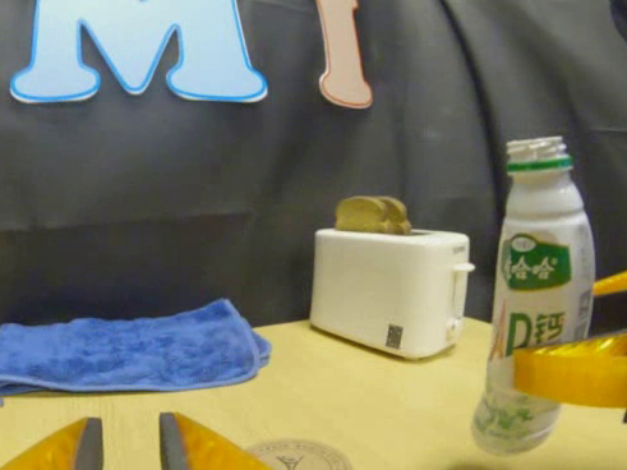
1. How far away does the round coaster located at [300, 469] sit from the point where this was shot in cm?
27.3 cm
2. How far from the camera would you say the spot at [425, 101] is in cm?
78.6 cm
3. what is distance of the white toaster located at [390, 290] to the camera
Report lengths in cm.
51.6 cm
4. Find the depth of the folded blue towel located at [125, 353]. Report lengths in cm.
42.3 cm
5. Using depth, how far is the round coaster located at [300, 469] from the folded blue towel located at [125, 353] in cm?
27.2 cm
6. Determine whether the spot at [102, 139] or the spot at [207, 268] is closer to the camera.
the spot at [102, 139]
